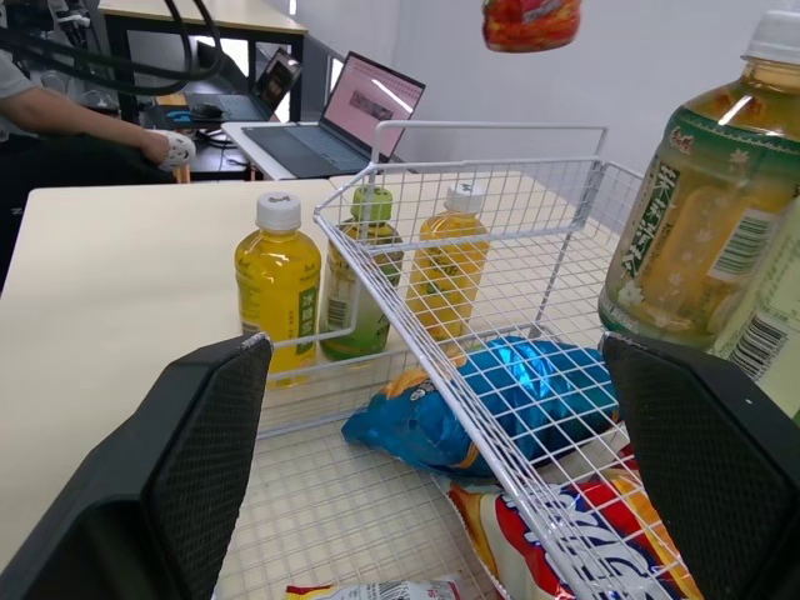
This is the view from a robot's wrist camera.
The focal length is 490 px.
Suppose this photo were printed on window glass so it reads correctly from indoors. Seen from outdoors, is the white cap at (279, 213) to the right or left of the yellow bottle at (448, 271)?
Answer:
right
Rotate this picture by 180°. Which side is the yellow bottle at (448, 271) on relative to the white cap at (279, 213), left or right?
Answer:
left
